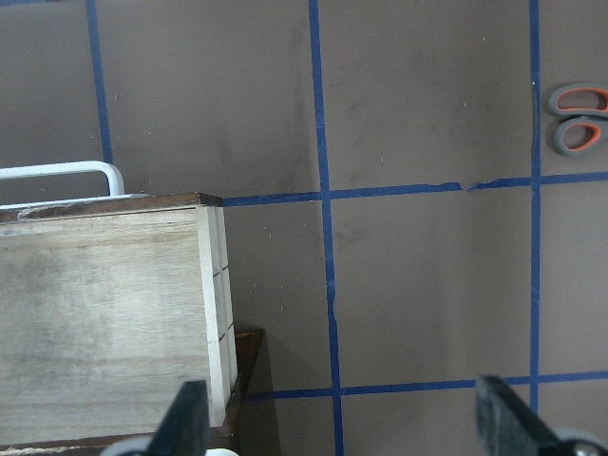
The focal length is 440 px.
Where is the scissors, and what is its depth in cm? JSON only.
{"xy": [581, 100], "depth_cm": 48.5}
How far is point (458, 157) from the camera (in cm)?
49.5
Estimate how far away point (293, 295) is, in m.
0.520
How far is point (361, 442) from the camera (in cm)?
54.5
